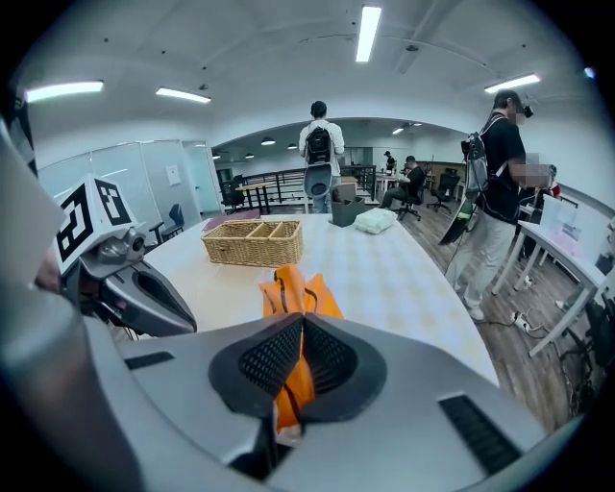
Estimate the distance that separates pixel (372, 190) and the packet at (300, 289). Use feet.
13.2
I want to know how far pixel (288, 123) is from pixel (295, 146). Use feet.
3.7
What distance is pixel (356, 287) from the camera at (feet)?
1.0
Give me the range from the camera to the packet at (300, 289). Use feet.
0.4
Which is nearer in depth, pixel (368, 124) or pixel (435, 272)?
pixel (435, 272)
